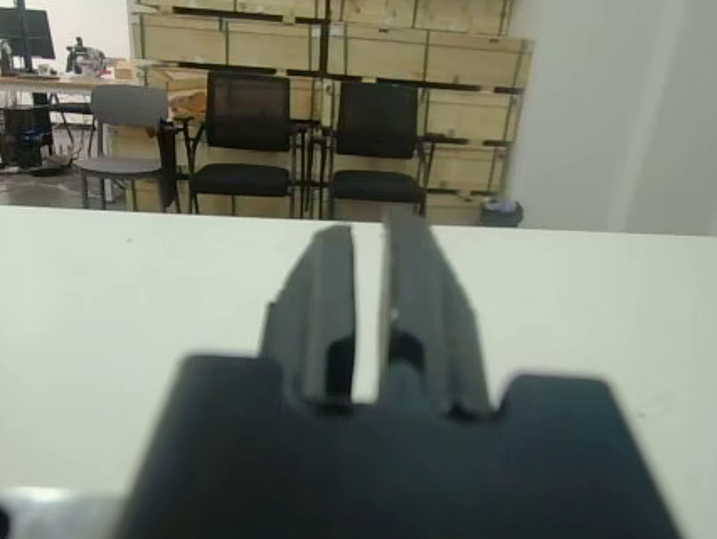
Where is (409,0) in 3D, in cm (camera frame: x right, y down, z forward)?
(26.3, -137.6, 255.4)

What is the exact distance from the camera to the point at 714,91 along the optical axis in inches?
81.30

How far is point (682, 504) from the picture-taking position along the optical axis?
245mm

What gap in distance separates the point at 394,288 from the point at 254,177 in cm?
237.8

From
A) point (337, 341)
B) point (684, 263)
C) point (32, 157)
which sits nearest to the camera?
point (337, 341)

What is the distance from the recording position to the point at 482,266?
1.812 feet

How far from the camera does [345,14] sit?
2.61m

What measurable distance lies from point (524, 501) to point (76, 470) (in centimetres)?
26.1

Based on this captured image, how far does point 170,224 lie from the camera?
625mm

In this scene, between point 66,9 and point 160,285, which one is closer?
point 160,285

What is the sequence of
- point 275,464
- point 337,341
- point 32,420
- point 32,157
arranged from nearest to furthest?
point 275,464 → point 337,341 → point 32,420 → point 32,157

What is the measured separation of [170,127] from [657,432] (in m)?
2.39

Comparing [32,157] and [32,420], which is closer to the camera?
[32,420]

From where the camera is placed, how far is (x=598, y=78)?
229.3 centimetres

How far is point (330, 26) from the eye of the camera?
2.61 metres

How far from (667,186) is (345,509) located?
262.3cm

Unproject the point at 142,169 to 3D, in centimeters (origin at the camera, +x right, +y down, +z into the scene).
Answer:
(-99.4, -46.0, 229.5)

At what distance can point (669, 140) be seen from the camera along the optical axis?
2.17 metres

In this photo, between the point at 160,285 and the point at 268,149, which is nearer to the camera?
the point at 160,285

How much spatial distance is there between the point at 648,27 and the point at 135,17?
2.51 m

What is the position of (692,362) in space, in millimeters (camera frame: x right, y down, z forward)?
(254, 71, 374)

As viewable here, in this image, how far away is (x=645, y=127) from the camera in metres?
2.21

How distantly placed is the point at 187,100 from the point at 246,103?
0.29 meters
